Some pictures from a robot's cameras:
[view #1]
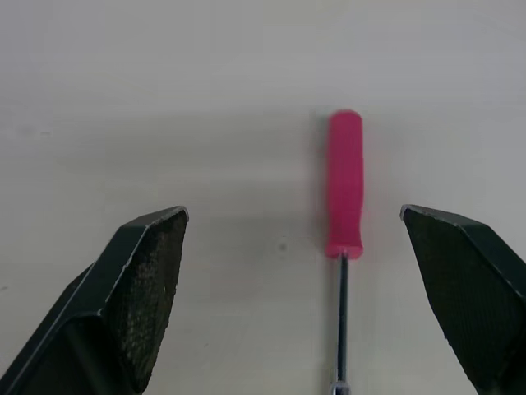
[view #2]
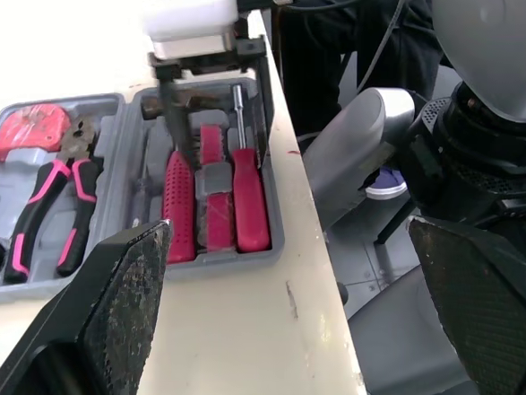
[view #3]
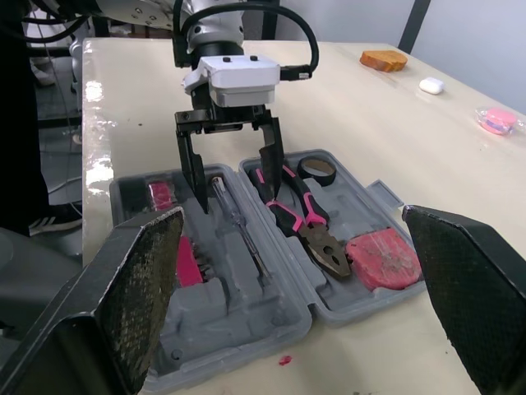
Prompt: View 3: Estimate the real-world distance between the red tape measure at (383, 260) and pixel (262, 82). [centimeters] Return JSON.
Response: {"value_cm": 17.3}

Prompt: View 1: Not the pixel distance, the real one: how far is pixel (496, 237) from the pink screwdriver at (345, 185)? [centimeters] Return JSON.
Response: {"value_cm": 10.5}

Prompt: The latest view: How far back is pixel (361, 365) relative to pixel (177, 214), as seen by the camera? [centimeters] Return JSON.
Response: {"value_cm": 12.1}

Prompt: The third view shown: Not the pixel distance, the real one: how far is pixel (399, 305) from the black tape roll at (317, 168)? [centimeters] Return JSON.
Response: {"value_cm": 16.6}

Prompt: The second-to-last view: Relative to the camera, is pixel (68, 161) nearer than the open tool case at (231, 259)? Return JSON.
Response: {"value": false}

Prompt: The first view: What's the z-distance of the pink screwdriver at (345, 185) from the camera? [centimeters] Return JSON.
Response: {"value_cm": 17.3}

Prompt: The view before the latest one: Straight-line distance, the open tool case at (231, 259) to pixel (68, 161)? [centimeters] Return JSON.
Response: {"value_cm": 16.2}

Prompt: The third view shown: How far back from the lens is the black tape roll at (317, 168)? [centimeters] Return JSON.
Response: {"value_cm": 36.1}

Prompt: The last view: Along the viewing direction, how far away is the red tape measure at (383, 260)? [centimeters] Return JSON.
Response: {"value_cm": 26.8}

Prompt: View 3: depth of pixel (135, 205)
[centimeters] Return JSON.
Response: {"value_cm": 29.8}

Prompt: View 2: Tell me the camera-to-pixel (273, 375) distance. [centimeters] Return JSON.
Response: {"value_cm": 19.8}

